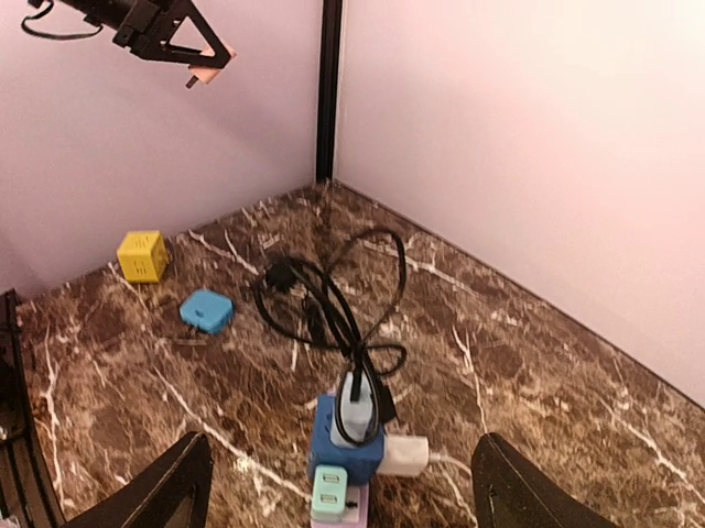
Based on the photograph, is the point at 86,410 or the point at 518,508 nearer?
the point at 518,508

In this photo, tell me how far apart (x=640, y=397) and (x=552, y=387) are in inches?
6.31

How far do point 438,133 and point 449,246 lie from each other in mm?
207

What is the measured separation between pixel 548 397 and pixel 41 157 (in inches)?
31.98

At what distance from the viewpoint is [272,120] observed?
2.427ft

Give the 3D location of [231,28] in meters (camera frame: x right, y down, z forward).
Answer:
(-0.198, -0.426, 0.567)

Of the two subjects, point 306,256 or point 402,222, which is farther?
point 402,222

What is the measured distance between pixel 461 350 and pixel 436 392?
8.0 centimetres

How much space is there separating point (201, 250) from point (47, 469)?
422 mm

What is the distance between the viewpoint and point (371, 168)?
2.615ft

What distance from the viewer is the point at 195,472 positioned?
0.081 meters

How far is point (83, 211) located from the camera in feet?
1.771

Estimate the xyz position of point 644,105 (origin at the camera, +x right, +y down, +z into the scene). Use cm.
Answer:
(40.7, -21.5, 36.2)

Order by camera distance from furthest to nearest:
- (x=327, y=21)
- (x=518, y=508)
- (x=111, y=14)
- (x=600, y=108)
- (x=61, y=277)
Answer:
(x=327, y=21)
(x=61, y=277)
(x=600, y=108)
(x=111, y=14)
(x=518, y=508)

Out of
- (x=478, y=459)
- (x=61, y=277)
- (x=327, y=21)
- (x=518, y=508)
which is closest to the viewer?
(x=518, y=508)

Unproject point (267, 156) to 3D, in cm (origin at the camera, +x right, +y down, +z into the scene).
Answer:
(-16.0, -23.2, 77.5)

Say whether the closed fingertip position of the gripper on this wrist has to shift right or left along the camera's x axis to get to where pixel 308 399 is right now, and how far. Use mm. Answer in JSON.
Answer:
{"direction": "left", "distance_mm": 38}

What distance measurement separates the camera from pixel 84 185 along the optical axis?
521 mm

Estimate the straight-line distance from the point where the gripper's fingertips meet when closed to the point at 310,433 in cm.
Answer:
31.1

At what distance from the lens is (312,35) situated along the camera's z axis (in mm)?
689

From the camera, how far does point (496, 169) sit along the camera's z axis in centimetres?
58.4

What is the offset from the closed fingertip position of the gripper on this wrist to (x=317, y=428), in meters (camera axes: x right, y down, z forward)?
(-0.020, 0.081, 0.194)

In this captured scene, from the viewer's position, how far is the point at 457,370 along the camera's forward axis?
452 mm

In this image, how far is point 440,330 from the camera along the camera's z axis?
507 mm

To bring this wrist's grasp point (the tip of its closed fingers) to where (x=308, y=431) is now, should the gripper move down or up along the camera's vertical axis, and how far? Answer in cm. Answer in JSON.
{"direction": "down", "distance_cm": 12.6}

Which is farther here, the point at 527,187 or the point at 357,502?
the point at 527,187

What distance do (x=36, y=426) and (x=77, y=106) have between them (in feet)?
1.516
